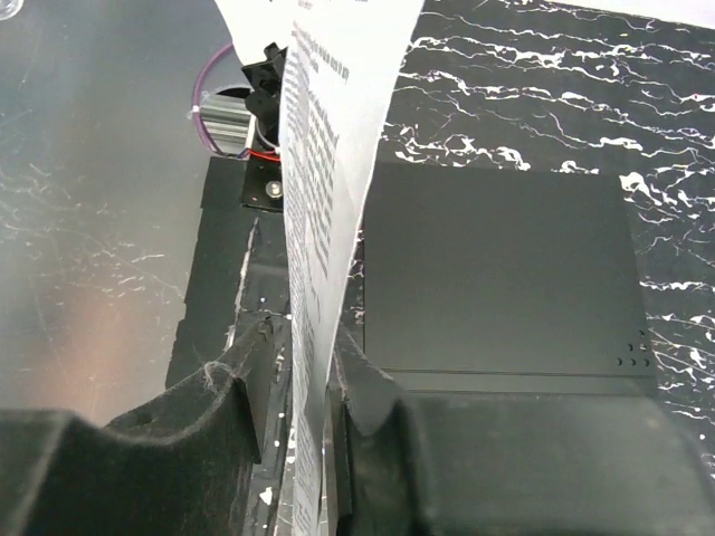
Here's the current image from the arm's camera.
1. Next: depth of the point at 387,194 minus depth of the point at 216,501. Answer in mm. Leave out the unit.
472
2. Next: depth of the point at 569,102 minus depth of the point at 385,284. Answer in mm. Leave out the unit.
108
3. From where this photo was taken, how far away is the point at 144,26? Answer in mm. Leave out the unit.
577
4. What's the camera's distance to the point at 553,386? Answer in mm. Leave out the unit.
504
